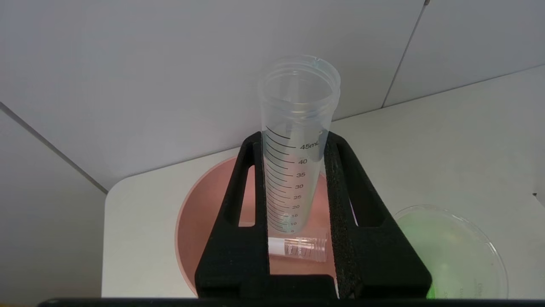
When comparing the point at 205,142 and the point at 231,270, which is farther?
the point at 205,142

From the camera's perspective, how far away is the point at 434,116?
390 mm

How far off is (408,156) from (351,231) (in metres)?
0.321

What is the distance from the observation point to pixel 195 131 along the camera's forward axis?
0.324 m

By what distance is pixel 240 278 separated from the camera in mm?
66

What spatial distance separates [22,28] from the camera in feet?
0.610

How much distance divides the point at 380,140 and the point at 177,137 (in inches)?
10.36

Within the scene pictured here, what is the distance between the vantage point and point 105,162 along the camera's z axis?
1.038 ft

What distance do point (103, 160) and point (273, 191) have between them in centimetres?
26.2

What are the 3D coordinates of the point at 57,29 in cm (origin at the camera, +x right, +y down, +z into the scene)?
(-15.1, -8.6, 19.3)

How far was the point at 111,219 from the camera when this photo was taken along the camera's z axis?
32.5 cm

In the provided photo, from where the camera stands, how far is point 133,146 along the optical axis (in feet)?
1.017

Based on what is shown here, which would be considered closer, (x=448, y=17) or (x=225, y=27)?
(x=225, y=27)

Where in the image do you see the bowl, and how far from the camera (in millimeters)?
(200, 213), 270 millimeters

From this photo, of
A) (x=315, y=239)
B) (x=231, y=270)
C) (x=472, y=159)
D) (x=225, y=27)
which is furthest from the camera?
(x=472, y=159)

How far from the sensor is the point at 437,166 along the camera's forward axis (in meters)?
0.346

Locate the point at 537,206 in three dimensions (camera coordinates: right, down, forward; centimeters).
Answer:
(30.6, 6.3, 31.2)

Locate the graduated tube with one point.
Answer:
(298, 107)

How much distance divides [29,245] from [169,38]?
0.417 m
